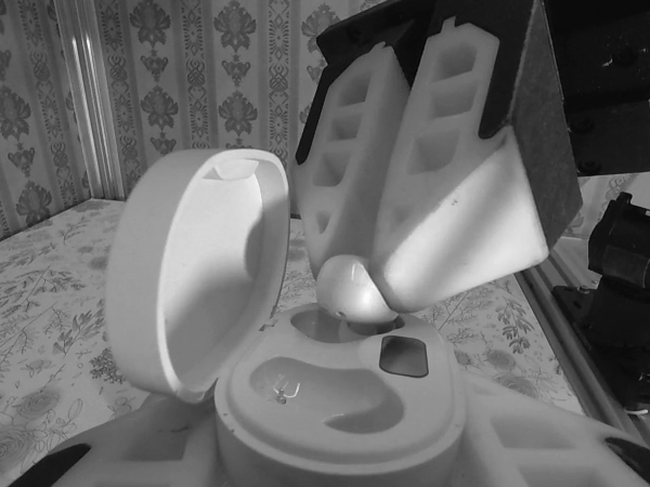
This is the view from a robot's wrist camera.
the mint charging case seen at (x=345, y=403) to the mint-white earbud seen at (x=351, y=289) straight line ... 23 millimeters.
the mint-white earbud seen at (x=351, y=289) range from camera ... 82 millimeters.
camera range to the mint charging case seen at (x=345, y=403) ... 66 millimeters.
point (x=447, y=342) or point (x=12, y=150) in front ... Point (x=447, y=342).
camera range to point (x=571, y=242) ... 668 millimeters.
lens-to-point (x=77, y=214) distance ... 688 millimeters.
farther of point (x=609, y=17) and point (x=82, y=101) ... Point (x=82, y=101).
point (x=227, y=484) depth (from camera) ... 63 millimeters.
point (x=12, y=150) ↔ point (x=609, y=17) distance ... 736 millimeters.
